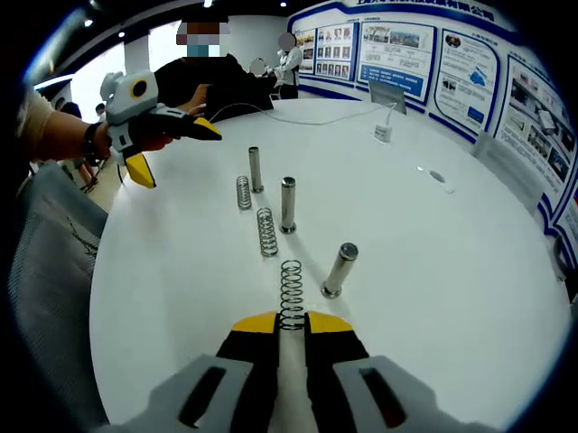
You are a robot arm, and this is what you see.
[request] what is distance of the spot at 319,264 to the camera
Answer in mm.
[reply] It's 167 millimetres away.
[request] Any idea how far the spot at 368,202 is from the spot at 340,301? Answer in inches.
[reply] About 5.5 inches apart.
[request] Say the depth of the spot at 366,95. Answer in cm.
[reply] 210.7 centimetres, roughly.
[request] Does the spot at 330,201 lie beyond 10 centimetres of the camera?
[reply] Yes.
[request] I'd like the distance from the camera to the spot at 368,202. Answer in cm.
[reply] The spot at 368,202 sits about 23.1 centimetres away.
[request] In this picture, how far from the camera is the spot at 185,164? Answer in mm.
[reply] Roughly 295 millimetres from the viewpoint.
